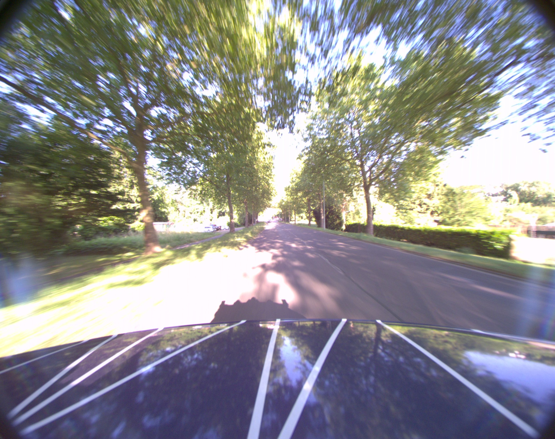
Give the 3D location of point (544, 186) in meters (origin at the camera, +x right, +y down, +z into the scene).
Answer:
(93.86, -12.36, 68.83)

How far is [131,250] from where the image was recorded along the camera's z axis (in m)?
17.4

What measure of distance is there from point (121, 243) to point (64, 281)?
9965 mm

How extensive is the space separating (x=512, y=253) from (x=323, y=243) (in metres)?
11.1

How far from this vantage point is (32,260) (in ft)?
37.0

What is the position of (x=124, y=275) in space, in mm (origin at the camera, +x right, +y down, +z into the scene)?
(-4506, 1562, 5719)

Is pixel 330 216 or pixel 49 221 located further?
pixel 330 216

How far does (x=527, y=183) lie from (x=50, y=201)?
405 ft

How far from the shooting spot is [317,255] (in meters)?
8.89

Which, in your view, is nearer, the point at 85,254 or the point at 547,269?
the point at 547,269

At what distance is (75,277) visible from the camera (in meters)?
10.3

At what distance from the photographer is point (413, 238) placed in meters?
20.0

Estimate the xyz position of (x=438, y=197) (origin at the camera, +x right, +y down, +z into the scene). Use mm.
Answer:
(30532, -4645, 37248)

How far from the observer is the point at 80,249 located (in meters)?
16.5

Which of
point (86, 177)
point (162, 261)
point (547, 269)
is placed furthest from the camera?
point (86, 177)

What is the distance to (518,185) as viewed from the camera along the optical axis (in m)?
74.1

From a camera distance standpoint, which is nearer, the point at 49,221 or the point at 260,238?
the point at 49,221

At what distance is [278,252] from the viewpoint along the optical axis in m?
10.2

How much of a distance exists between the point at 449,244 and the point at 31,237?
27298mm

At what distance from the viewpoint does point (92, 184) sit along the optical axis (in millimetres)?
12536

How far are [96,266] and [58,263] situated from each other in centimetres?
444

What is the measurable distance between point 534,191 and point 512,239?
98.4 m

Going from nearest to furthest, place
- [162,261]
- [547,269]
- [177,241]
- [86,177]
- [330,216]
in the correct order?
[162,261], [547,269], [86,177], [177,241], [330,216]
